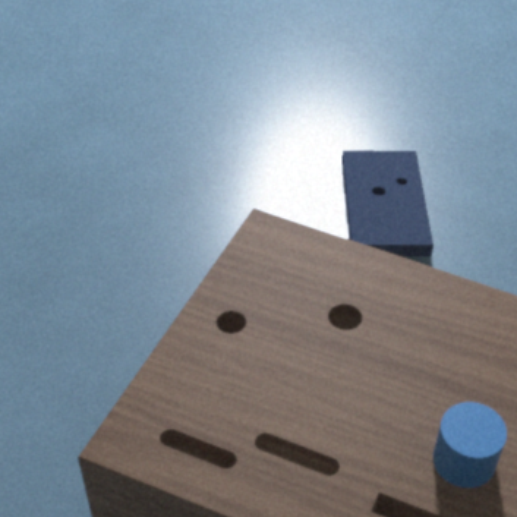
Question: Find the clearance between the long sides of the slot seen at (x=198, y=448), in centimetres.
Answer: 0.8cm

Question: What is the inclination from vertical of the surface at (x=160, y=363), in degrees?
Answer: 90 degrees

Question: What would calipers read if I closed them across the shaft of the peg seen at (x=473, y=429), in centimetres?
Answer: 2.4cm

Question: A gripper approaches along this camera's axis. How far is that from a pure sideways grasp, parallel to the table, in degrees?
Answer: 46 degrees

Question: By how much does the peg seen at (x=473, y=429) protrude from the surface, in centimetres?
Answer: 2.1cm

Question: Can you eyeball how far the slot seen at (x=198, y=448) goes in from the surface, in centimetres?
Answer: 0.8cm

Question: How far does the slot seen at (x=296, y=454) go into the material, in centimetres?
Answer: 0.5cm

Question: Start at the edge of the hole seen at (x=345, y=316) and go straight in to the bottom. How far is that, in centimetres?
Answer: 0.8cm

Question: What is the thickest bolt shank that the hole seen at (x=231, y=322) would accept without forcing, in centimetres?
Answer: 1.3cm

